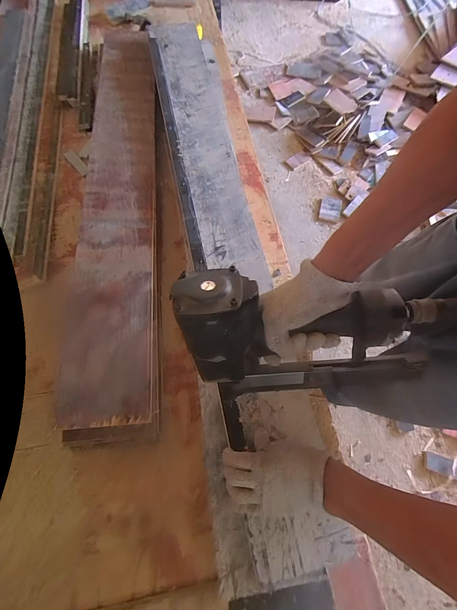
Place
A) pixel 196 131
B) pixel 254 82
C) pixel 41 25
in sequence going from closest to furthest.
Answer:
pixel 196 131
pixel 41 25
pixel 254 82

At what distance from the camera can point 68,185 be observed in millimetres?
742

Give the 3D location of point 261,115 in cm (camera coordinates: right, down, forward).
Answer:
(20.9, -119.3, 186.7)

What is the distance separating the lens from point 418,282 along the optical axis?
484mm

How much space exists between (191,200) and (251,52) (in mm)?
2261

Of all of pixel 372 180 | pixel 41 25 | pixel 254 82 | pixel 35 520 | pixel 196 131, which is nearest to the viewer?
pixel 35 520

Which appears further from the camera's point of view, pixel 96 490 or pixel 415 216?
pixel 96 490

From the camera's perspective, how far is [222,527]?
1.448 feet

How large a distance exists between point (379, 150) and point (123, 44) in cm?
150.8

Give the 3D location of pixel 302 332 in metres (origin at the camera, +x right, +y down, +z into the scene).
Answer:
(0.087, 0.032, 0.347)

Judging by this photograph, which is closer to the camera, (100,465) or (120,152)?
(100,465)

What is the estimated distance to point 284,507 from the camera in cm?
40.3

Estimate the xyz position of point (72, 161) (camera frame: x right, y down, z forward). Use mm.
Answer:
(-410, -377, 776)

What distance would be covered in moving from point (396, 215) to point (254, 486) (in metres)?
0.375

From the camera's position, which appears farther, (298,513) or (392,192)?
(298,513)

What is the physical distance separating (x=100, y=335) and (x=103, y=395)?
0.104 m

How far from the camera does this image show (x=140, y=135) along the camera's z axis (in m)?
0.745

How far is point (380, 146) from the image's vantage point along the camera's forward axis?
1780 millimetres

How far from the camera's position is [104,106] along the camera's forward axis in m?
0.772

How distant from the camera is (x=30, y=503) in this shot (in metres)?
0.478

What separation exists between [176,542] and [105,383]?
278mm

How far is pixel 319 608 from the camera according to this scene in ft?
1.474

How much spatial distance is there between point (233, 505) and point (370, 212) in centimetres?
42.3
